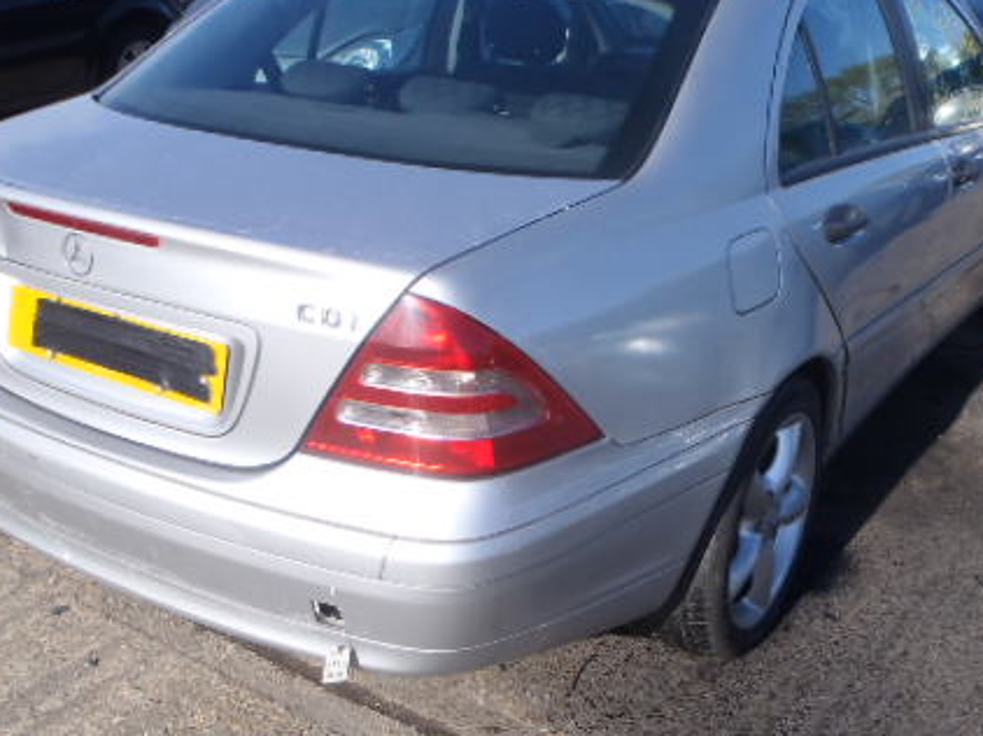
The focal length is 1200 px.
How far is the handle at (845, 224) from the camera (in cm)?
239.0
